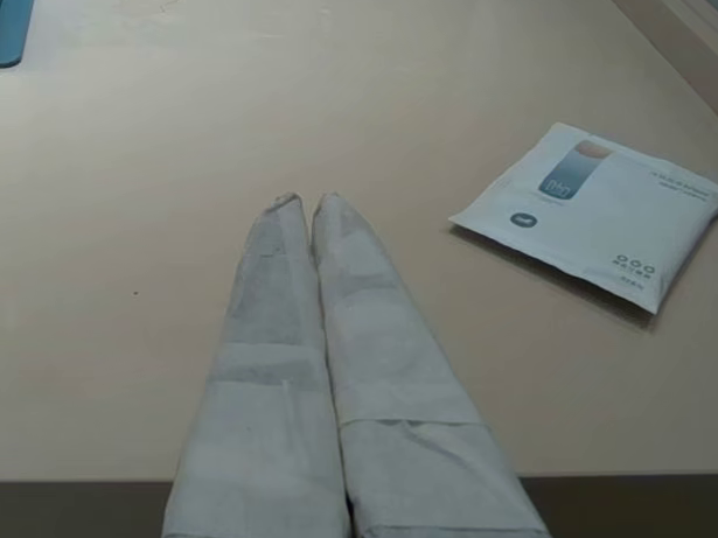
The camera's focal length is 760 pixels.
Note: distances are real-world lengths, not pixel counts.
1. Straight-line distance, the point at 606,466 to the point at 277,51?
About 13.2 inches.
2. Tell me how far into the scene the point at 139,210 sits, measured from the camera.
About 14.6 inches.
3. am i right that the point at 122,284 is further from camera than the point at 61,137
No.
